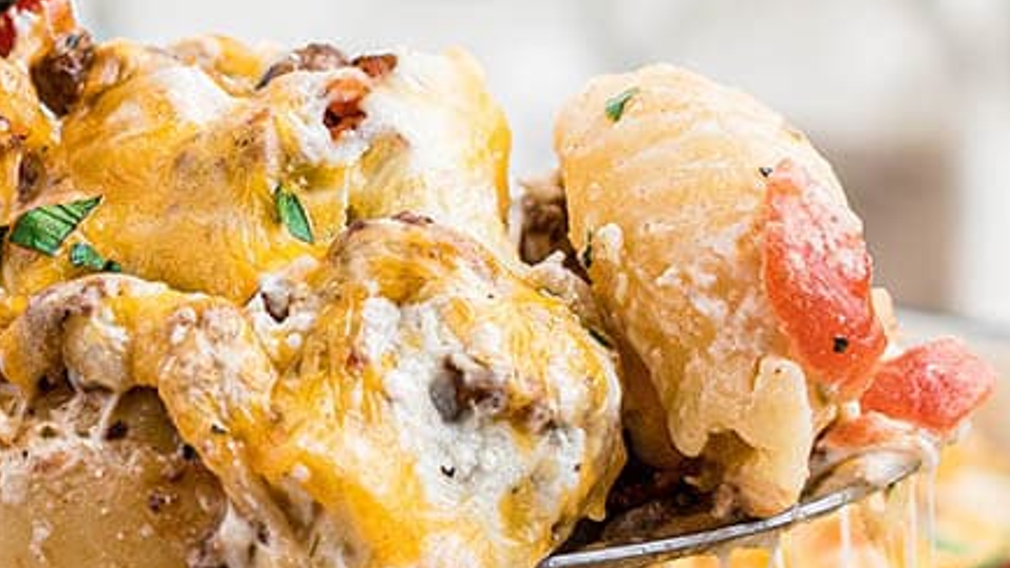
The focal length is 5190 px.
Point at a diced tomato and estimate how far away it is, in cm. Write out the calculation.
Pixel: (820, 280)
Edge pixels: (783, 164), (852, 394)
Span in pixels = √((852 − 783)² + (394 − 164)²) = 240 px
Physical span ≈ 2.4 cm
Distance = focal length × physical span ÷ span in pixels = 5190 × 2.4 ÷ 240 = 51.9 cm
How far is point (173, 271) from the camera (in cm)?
51.4
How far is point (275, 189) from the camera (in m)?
0.515
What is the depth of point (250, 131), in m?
0.516
